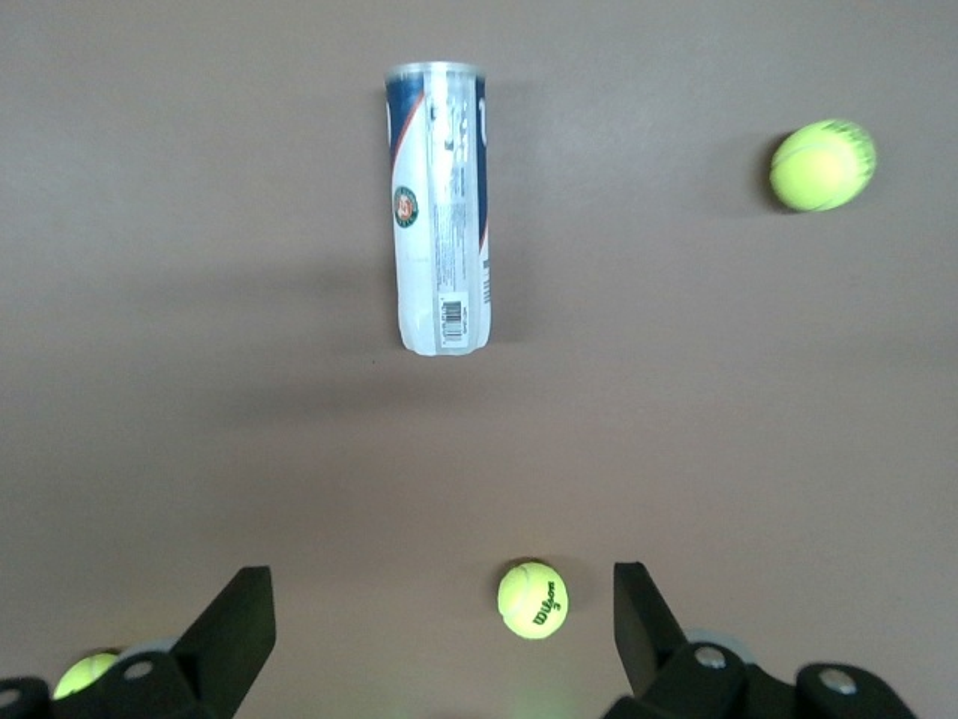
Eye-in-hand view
Pick whichever of the can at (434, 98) and the tennis ball at (824, 164) is closer to the fingertips.
a: the can
b: the tennis ball
Answer:
a: the can
